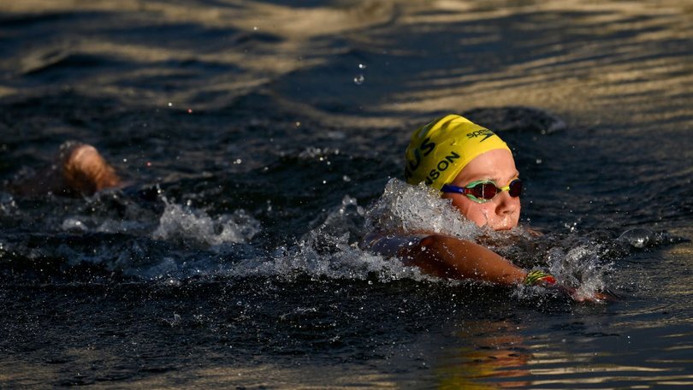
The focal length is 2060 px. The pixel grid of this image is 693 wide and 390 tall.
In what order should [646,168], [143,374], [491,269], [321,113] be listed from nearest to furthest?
[143,374]
[491,269]
[646,168]
[321,113]

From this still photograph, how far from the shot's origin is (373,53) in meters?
25.6

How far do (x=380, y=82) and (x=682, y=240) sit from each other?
11600 millimetres

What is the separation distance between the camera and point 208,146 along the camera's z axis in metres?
18.7

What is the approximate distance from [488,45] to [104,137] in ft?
24.5

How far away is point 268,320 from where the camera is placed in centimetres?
1001

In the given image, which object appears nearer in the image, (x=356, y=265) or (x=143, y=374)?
(x=143, y=374)

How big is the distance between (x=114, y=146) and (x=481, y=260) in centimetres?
899

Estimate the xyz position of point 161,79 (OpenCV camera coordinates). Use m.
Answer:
(-2.24, -1.40, 24.87)

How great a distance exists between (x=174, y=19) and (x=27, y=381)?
22732 millimetres

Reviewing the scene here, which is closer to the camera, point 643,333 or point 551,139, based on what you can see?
point 643,333

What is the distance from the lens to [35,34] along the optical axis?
2986 cm

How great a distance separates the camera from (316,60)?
25203 mm

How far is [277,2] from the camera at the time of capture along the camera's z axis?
32875mm

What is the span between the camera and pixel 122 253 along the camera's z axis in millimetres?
12906

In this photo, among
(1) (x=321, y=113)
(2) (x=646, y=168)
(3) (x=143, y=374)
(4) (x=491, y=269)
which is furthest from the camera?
(1) (x=321, y=113)

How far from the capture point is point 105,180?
53.2 feet

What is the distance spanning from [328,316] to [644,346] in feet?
6.53

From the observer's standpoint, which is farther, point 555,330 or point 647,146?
point 647,146

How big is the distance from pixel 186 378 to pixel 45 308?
8.51 ft

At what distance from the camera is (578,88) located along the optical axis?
2127 centimetres

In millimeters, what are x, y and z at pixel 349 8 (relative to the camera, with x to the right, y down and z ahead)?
(46, -2878, 31844)

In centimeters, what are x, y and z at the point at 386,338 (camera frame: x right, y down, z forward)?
(18, 64, 922)
